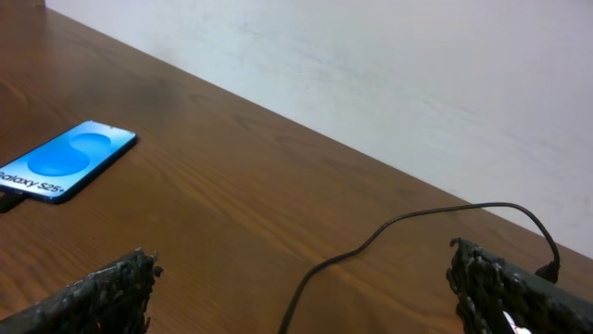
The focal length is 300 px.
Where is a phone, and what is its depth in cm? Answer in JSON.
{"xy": [52, 172], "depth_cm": 31.7}
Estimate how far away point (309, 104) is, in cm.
63.5
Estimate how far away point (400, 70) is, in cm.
54.3
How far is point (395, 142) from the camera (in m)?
0.596
